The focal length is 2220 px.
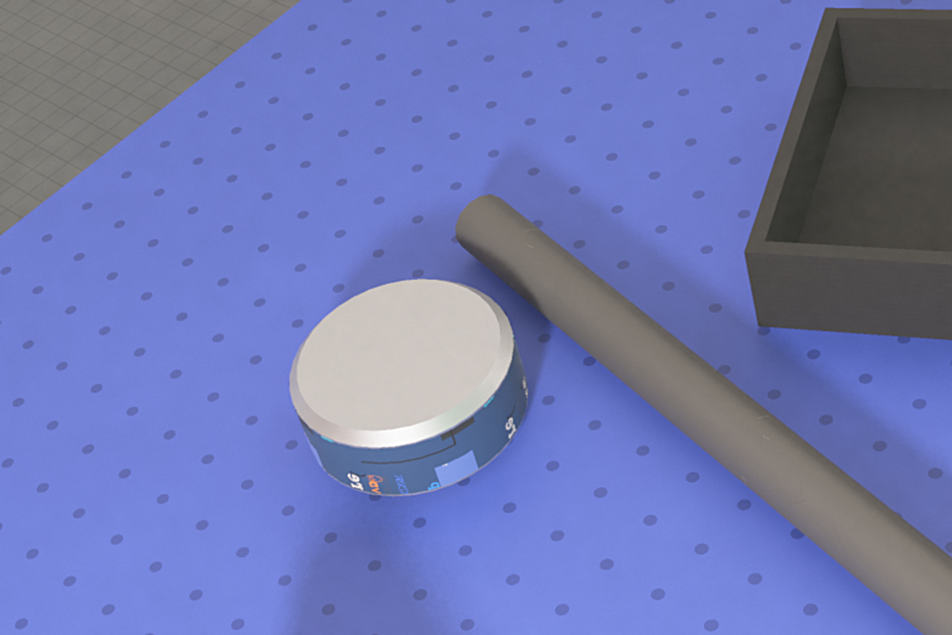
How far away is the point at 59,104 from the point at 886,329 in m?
1.870

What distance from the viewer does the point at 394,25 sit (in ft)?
3.357

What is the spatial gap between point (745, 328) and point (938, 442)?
0.093 m

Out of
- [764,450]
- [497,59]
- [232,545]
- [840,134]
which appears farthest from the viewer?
[497,59]

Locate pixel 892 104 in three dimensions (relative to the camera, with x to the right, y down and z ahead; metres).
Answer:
(0.169, -0.086, 0.902)

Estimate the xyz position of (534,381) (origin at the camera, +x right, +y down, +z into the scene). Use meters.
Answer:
(0.022, 0.024, 0.840)

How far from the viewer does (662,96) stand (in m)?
0.943

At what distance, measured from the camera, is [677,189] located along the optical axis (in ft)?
2.951

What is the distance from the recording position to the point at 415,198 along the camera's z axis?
0.932 metres

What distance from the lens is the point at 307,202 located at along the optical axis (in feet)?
3.102

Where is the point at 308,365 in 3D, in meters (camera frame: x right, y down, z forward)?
(-0.062, 0.018, 0.822)

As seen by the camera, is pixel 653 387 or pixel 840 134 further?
pixel 840 134

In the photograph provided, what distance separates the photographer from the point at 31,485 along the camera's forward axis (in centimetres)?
86.0

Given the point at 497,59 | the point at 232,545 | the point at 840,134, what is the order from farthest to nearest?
the point at 497,59
the point at 840,134
the point at 232,545

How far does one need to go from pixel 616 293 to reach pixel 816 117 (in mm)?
114

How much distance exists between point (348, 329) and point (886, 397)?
0.652 feet

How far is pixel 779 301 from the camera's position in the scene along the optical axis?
2.692 ft

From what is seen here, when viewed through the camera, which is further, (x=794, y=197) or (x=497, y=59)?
(x=497, y=59)

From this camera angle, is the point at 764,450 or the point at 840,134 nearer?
the point at 764,450

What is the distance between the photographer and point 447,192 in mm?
930

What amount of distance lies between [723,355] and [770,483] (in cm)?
8.6

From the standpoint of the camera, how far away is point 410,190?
93.7 cm

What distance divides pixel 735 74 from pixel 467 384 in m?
0.224
